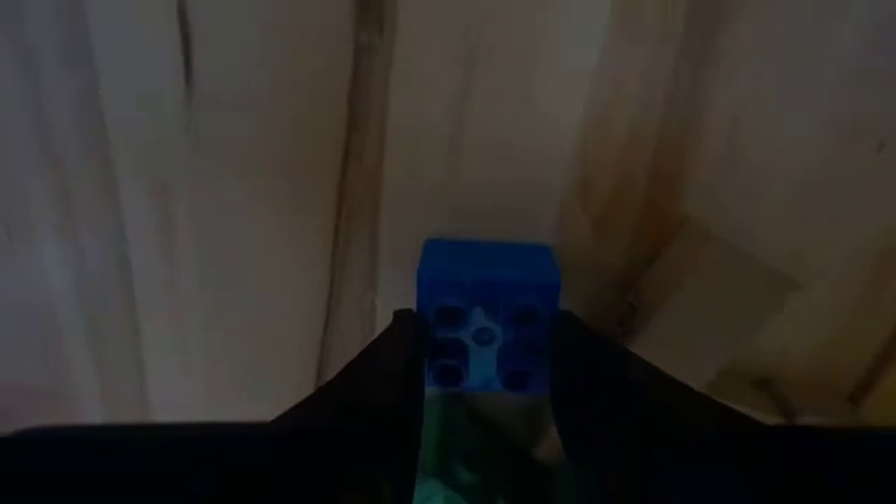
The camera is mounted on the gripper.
Operator: On the wrist camera, does the arm need to shift up or down to be pointed dead at the small square blue plastic brick at (486,280)? Tell me briefly.
Robot: Up, as the camera sees it.
